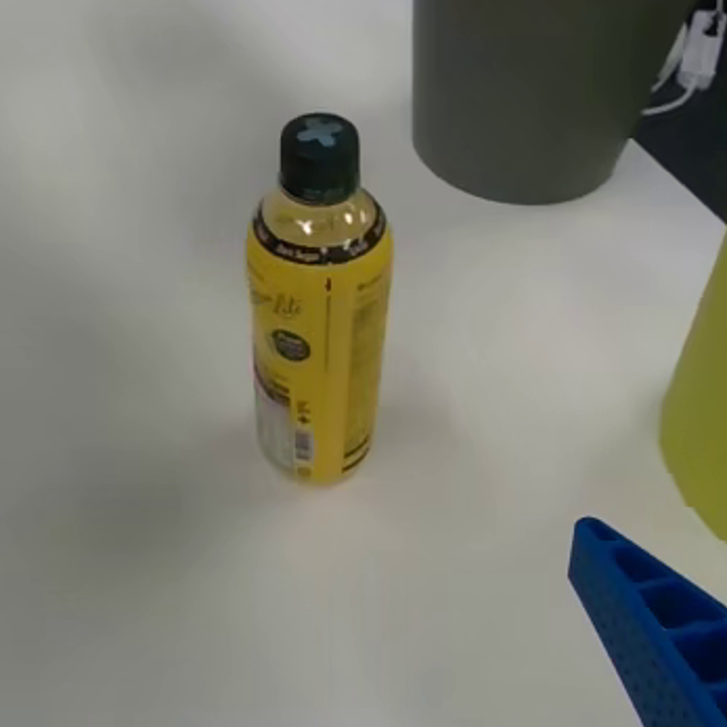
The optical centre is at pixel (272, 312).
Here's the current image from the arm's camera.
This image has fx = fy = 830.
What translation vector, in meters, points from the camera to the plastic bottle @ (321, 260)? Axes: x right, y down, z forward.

(0.019, -0.020, 0.324)

